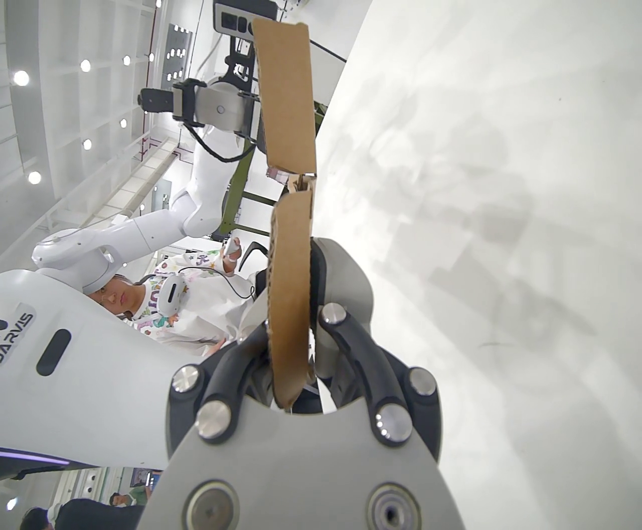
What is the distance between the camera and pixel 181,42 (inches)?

180.5 inches.

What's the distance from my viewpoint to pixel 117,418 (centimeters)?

32.6 centimeters.

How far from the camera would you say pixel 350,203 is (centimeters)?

42.9 centimeters.

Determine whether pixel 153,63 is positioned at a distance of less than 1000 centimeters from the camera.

Yes.

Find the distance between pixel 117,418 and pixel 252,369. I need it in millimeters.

446 millimeters.

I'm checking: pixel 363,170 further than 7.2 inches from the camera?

Yes.

